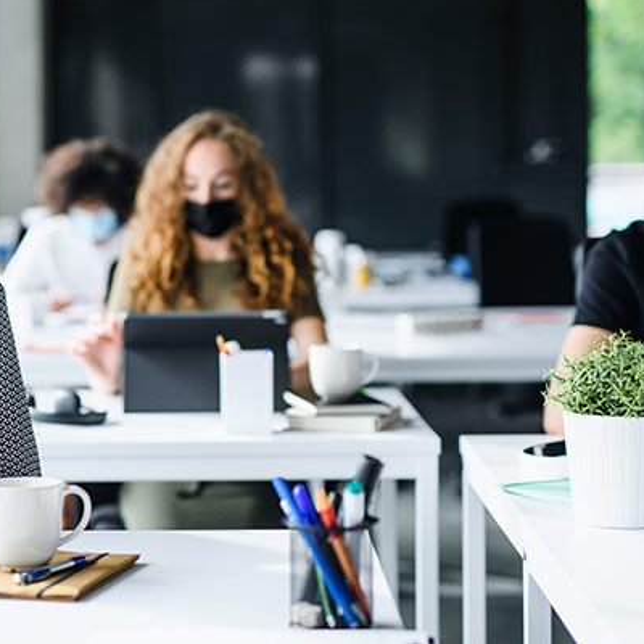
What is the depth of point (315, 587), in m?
1.335
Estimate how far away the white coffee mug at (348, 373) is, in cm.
261.7
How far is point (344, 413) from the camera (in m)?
2.479
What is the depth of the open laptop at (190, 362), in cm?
262.9
